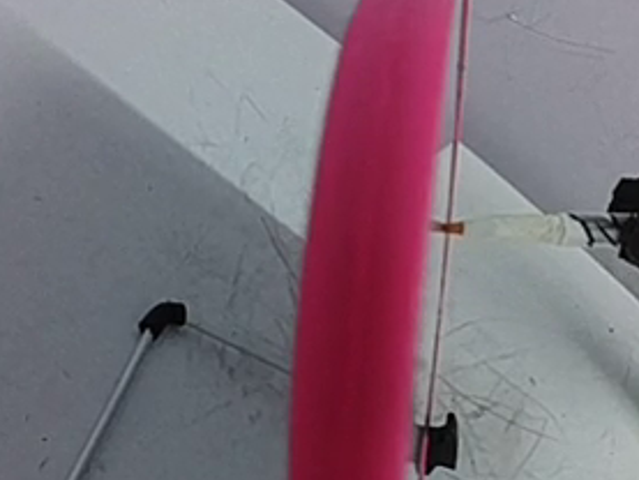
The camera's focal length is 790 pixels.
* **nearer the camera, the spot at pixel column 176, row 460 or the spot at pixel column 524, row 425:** the spot at pixel column 176, row 460
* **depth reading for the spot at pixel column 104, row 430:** 31 cm
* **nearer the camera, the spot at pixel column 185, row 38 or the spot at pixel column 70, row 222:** the spot at pixel column 70, row 222
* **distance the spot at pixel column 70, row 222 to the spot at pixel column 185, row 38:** 22 cm
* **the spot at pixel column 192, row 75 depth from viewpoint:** 52 cm
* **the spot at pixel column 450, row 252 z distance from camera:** 56 cm
